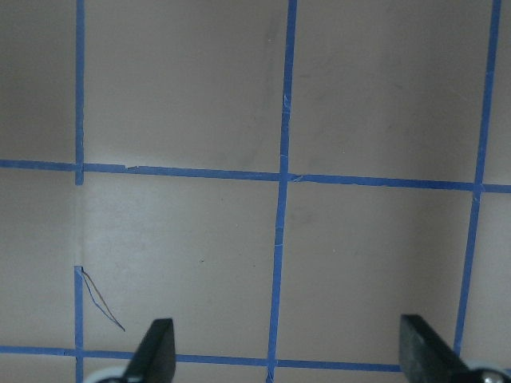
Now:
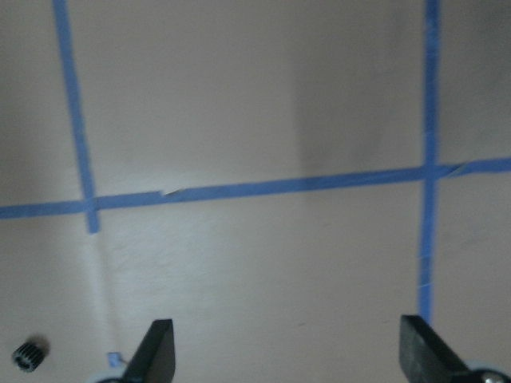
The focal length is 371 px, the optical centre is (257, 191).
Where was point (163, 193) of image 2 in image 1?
[126, 166]
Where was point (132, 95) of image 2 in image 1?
[117, 106]
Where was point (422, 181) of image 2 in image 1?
[279, 181]
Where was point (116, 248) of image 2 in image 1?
[91, 197]
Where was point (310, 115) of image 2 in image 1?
[218, 134]
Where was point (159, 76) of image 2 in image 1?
[134, 99]
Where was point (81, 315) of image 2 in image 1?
[61, 237]
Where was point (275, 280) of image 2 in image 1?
[186, 230]
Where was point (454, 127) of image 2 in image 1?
[298, 153]
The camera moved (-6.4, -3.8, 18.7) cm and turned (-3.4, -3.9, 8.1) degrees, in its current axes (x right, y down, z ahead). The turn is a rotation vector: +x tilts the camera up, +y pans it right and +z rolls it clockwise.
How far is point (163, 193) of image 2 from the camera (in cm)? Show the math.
Same point in image 1: (126, 166)
Lens distortion: small
Without the rotation = (126, 166) rotated by (3.4, 3.9, -8.1) degrees = (150, 161)
Parallax in y = 161 − 193 = -32 px
Pixels from centre = 161 − 191 = -30 px
Depth = (focal length × move down − pixels from centre × move ahead) / parallax = (371 × (-3.8) − (-30) × 18.7) / (-32) = (-1409.8 − (-561)) / (-32) = -848.8 / (-32) = 26.5 cm
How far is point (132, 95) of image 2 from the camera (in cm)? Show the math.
Same point in image 1: (117, 106)
Lens distortion: small
Without the rotation = (117, 106) rotated by (3.4, 3.9, -8.1) degrees = (132, 104)
Parallax in y = 104 − 95 = 9 px, too small to triangulate
Depth by eye ≈ 25.9 cm
